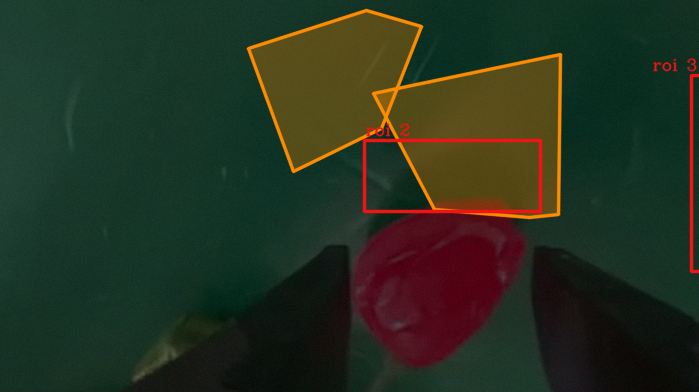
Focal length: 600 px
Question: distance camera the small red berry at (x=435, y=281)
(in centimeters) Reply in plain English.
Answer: Around 11 centimeters.

